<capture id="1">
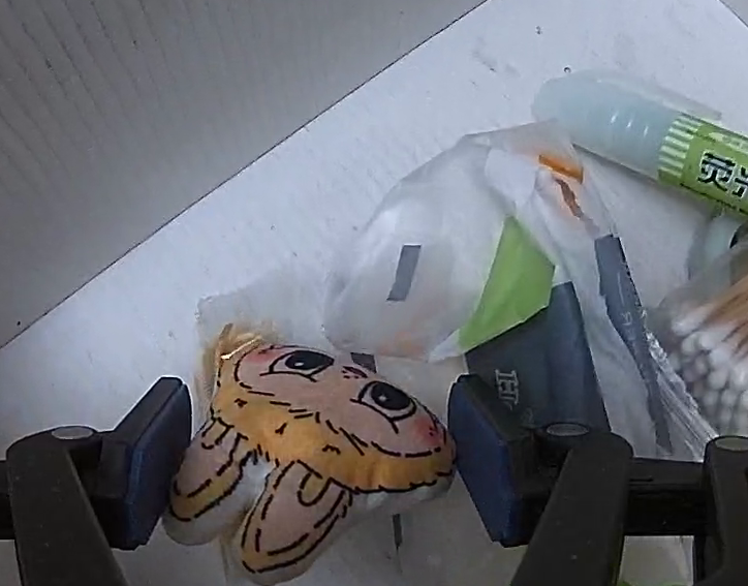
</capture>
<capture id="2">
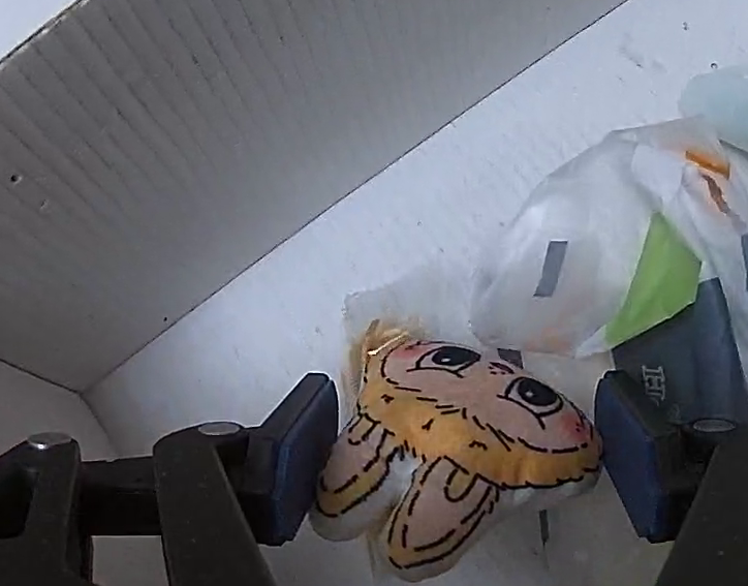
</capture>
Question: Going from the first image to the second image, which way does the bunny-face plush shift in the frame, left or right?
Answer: Right

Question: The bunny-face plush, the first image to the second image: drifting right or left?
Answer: Right

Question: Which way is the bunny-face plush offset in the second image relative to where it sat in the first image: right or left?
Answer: Right

